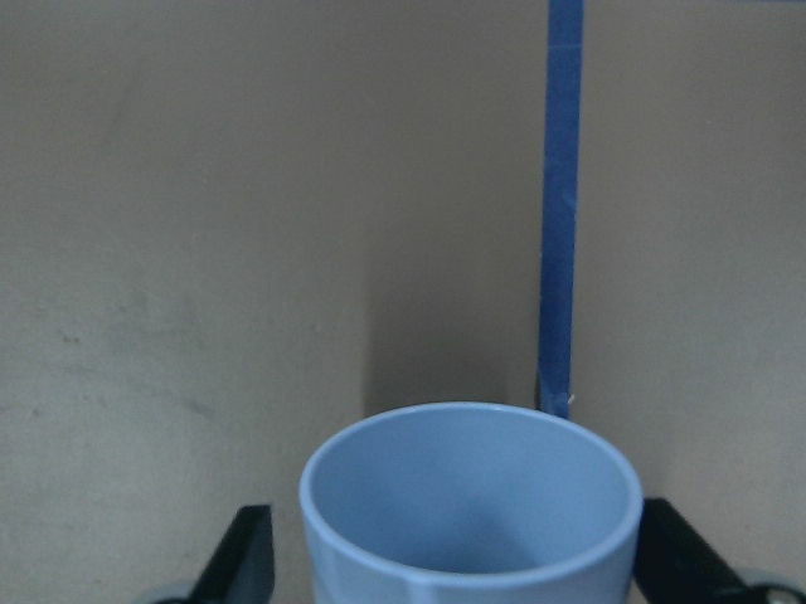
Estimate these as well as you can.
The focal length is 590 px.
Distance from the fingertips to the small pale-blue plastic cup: 0.4 inches.
